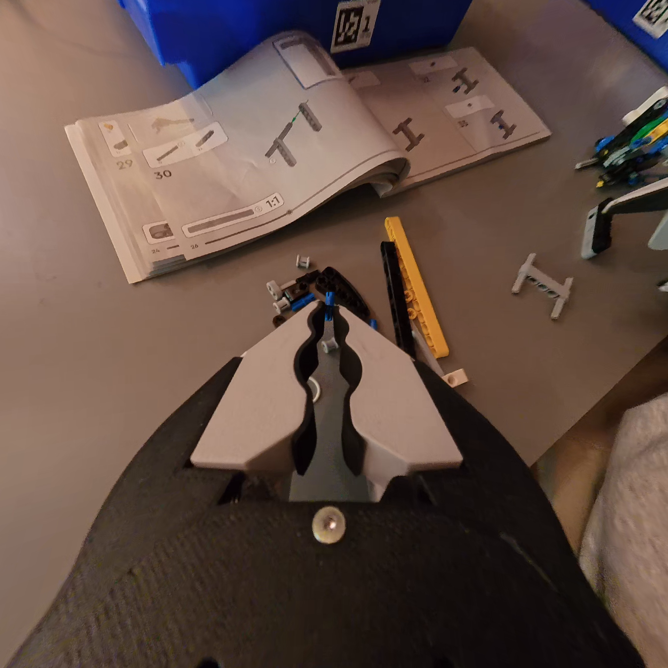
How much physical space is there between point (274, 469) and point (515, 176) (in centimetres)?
29.4

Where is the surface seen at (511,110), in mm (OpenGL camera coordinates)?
(166, 209, -262)

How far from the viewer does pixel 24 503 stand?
0.396 feet

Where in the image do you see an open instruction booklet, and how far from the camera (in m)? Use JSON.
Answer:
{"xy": [235, 162], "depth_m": 0.185}

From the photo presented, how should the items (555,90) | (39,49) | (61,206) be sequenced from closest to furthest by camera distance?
(61,206)
(39,49)
(555,90)

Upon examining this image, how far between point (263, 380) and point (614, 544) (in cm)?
21.0

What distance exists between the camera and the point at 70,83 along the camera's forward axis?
19.4 centimetres

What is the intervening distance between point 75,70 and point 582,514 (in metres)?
0.45

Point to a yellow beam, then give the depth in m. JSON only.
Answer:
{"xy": [415, 285], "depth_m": 0.180}

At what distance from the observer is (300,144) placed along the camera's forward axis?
18.1 cm

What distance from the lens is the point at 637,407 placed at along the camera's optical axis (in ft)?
0.62

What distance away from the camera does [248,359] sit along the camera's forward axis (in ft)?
0.31

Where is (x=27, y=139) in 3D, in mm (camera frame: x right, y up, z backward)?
(-192, 122, -175)

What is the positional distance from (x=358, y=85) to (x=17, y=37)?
0.814 feet

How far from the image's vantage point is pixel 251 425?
2.87 inches

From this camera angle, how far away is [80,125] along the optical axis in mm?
181

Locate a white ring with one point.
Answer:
[313,388]

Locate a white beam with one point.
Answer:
[455,378]

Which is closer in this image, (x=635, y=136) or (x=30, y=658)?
(x=30, y=658)

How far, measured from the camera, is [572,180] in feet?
0.82

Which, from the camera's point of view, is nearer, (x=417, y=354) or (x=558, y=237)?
(x=417, y=354)

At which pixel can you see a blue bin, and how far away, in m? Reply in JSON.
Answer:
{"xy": [253, 29], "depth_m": 0.186}

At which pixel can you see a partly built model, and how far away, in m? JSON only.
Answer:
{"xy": [632, 144], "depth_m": 0.222}
